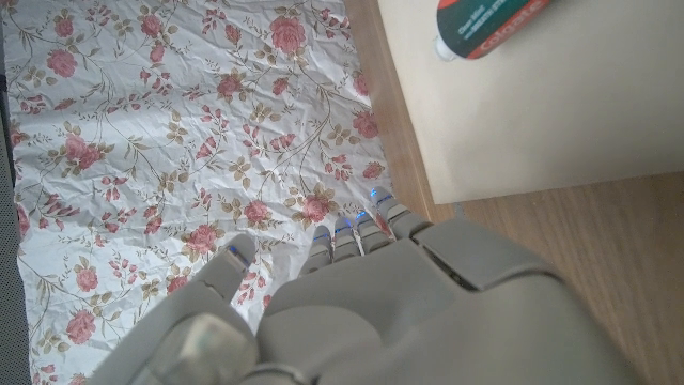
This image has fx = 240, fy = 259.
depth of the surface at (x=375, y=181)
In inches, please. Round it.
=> 20 in.
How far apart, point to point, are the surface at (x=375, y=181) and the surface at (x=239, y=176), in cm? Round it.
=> It's about 29 cm.
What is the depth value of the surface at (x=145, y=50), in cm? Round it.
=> 57 cm.
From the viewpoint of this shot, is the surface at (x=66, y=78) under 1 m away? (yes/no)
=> Yes.
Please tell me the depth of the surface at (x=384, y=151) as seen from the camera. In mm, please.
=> I'd estimate 517 mm.
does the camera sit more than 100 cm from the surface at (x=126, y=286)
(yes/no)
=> No.
